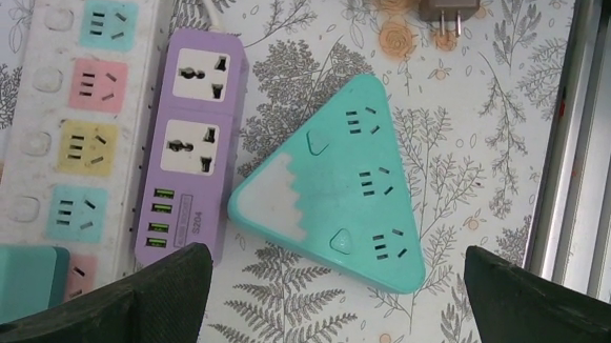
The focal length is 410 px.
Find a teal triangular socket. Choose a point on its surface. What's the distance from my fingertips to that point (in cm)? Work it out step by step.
Where the fingertips would meet: at (336, 253), depth ≈ 14.9 cm
Teal triangular socket: at (347, 185), depth ≈ 26.6 cm
Ahead = object depth - fingertip depth = 26.6 - 14.9 = 11.7 cm
Right of the fingertips ≈ 0.8 cm
Down from the fingertips ≈ -2.9 cm
Distance = √(ahead² + right² + down²) = √(11.7² + 0.8² + (-2.9)²) = 12.1 cm
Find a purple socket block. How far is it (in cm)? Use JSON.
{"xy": [195, 149], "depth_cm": 26.6}
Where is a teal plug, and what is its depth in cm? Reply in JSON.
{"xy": [31, 280], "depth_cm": 21.8}
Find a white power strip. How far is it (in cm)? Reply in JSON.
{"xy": [89, 106], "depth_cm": 26.3}
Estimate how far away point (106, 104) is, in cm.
26.4
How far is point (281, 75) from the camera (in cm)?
30.8
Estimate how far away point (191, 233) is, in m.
0.26
